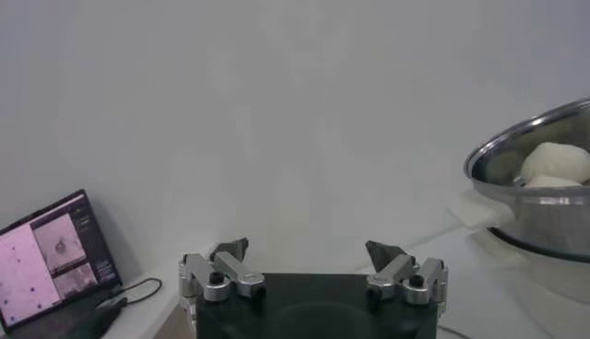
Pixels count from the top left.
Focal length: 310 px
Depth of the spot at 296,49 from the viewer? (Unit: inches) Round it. Roughly 26 inches.
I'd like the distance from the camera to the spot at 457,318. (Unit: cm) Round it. About 46 centimetres.
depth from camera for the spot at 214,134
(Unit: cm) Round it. 70 centimetres.
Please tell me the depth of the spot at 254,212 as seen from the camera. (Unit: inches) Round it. It's about 28 inches away.
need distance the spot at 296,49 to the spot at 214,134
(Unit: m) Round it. 0.26 metres
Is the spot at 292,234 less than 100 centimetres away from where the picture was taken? yes
